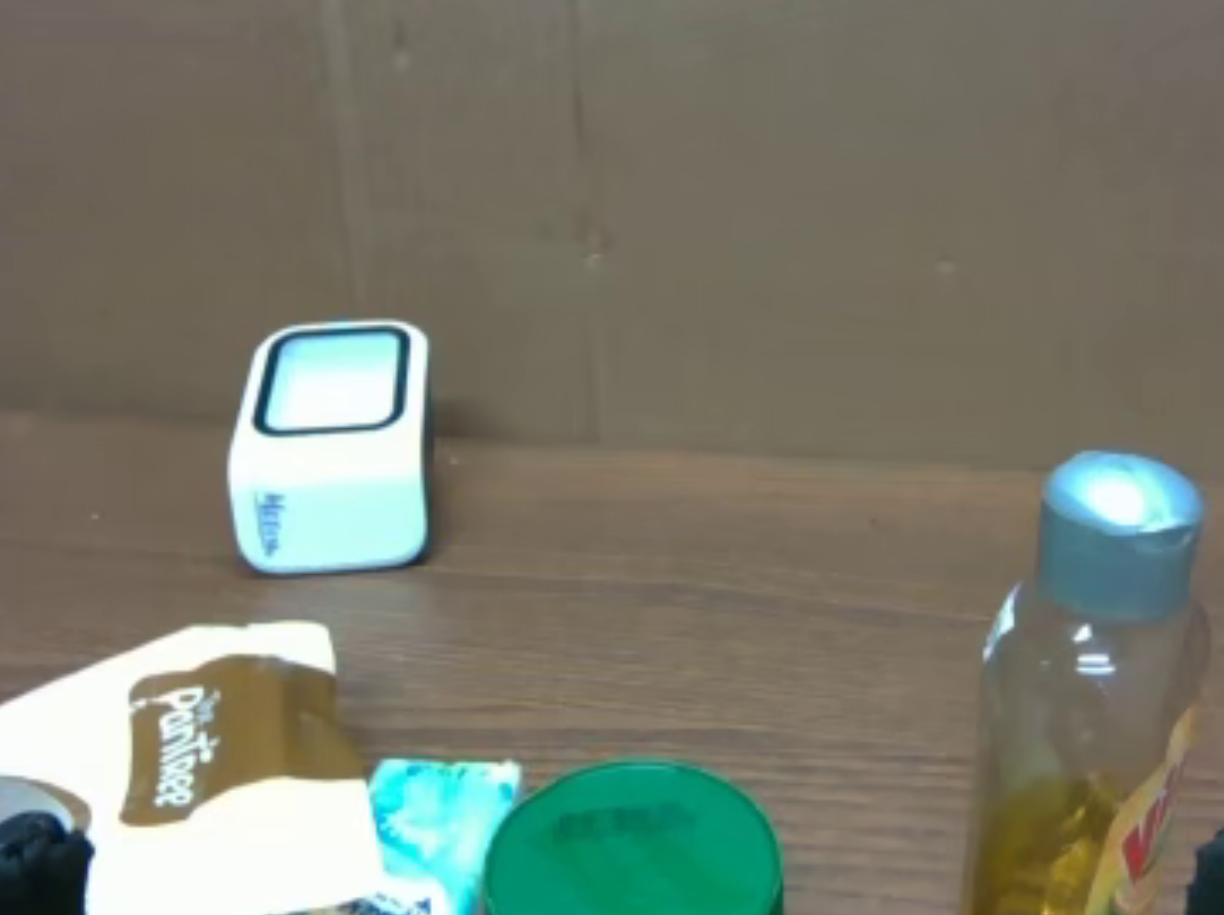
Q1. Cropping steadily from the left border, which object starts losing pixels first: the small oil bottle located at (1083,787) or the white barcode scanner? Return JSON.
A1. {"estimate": "the white barcode scanner"}

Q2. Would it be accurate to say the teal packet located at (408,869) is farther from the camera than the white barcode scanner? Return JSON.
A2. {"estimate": "no"}

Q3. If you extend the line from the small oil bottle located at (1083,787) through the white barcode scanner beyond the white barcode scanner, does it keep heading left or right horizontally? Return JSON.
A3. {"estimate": "left"}

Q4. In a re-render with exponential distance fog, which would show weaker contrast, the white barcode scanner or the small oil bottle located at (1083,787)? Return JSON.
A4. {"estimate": "the white barcode scanner"}

